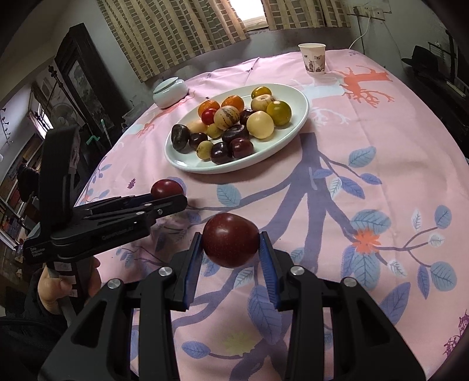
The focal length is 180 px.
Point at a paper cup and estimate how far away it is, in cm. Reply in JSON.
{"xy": [313, 53], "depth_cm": 31.0}
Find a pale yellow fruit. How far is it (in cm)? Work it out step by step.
Position in the image: (259, 124)
Opposite edges: (250, 115), (270, 135)
Size in the image = sqrt((270 - 250)**2 + (135 - 115)**2) = 28 px
Real size ~ 4.0 cm
Depth = focal length * real size / size in the image = 180 * 4.0 / 28 = 25.7 cm
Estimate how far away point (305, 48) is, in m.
0.31
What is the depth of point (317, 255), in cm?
13.9
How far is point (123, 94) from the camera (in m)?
1.36
